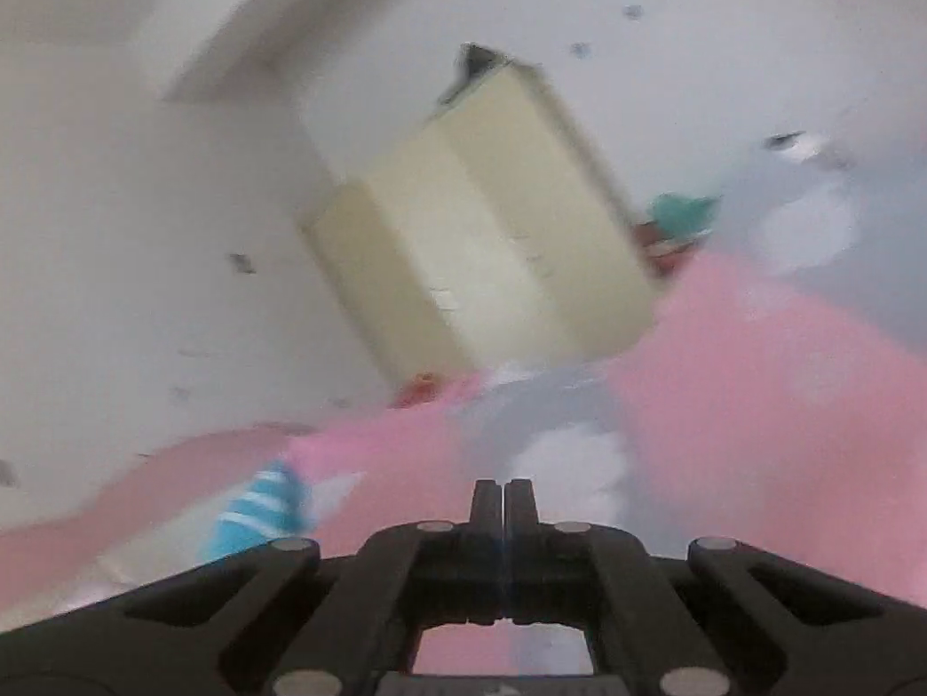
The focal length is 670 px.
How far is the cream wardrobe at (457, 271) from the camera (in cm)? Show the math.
Real size ≈ 110.4 cm
Opposite edges: (362, 332), (608, 176)
Size in pixels = √((608 - 362)² + (332 - 176)²) = 291 px
Depth = focal length · real size / size in pixels = 670 · 110.4 / 291 = 254.2 cm
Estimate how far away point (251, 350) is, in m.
2.066
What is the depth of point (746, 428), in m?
0.411
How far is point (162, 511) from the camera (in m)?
1.443
